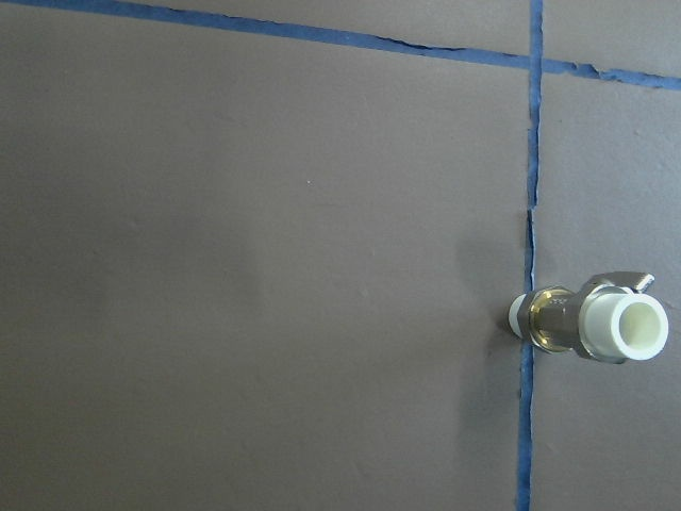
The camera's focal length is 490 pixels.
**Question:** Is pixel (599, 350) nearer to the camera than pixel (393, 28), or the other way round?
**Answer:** pixel (599, 350)

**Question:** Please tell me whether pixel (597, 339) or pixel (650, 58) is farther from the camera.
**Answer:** pixel (650, 58)

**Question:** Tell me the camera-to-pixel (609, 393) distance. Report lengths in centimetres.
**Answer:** 34.0 cm

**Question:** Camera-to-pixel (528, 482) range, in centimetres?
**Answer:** 32.7 cm

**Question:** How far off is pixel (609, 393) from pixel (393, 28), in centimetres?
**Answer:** 29.1 cm

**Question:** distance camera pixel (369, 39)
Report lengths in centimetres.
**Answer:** 33.5 cm

